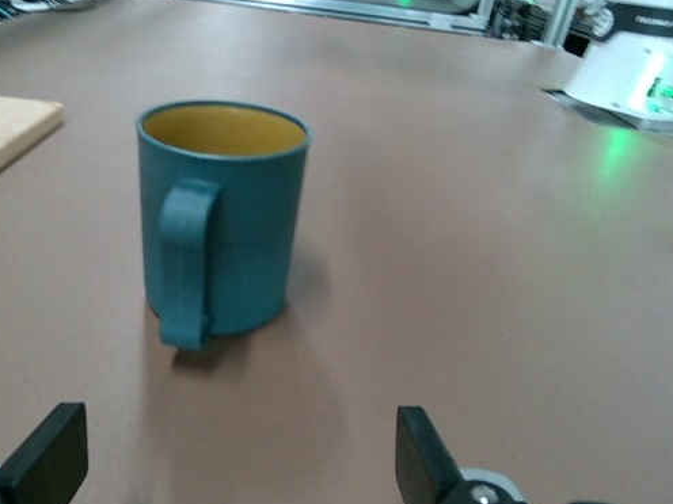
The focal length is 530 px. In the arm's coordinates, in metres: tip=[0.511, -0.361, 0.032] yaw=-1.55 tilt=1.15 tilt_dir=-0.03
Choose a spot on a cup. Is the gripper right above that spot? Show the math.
Cup: pixel (223, 221)
Going straight down, the gripper lands at: (237, 491)
Offset right in the image ≈ -0.013 m
Offset up in the image ≈ 0.076 m
Image right, in the arm's axes = (cos(yaw), sin(yaw)) = (cos(-1.55), sin(-1.55)) = (0.021, -1.000)
Image up, in the arm's axes = (-sin(yaw), cos(yaw)) = (1.000, 0.021)
Move = offset right × image right + offset up × image up = -0.013 × (0.021, -1.000) + 0.076 × (1.000, 0.021) = (0.076, 0.015) m
New position = tip + move = (0.511, -0.361) + (0.076, 0.015) = (0.587, -0.346) m
Length of the move = √(0.076² + 0.015²) = 0.077 m
Lined up (within 0.02 m)? 0.077 ≥ 0.02, so no
